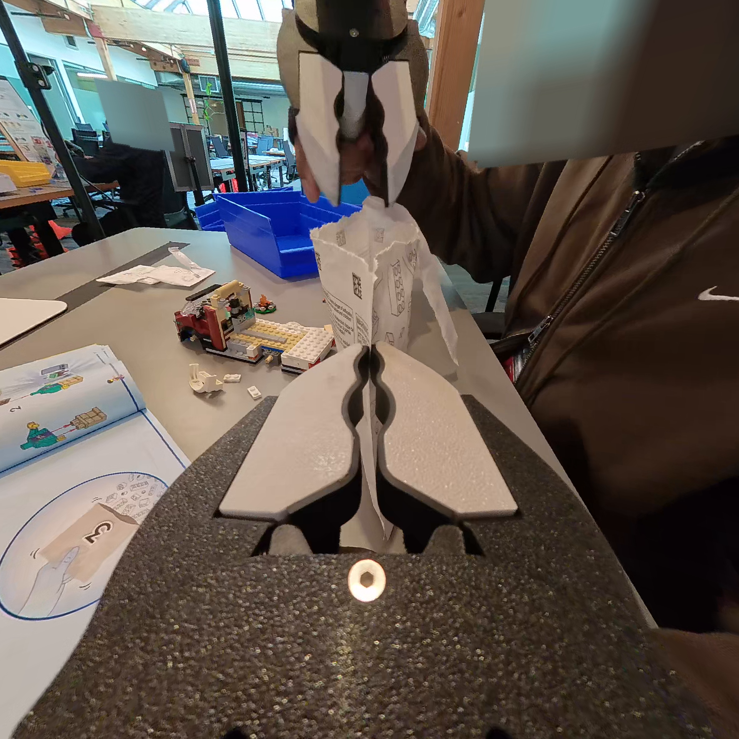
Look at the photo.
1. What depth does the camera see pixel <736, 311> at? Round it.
0.19 m
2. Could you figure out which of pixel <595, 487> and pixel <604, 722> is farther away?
Pixel <595, 487>
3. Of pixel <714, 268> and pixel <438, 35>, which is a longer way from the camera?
Pixel <438, 35>
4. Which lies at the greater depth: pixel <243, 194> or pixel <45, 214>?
Pixel <45, 214>
